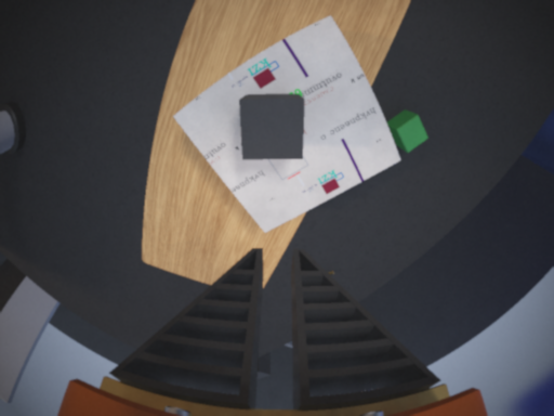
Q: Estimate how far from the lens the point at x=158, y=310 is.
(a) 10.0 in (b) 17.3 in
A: (b)
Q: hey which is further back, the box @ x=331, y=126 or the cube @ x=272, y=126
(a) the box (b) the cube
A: (a)
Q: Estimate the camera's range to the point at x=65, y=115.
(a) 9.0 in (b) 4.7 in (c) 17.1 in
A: (a)
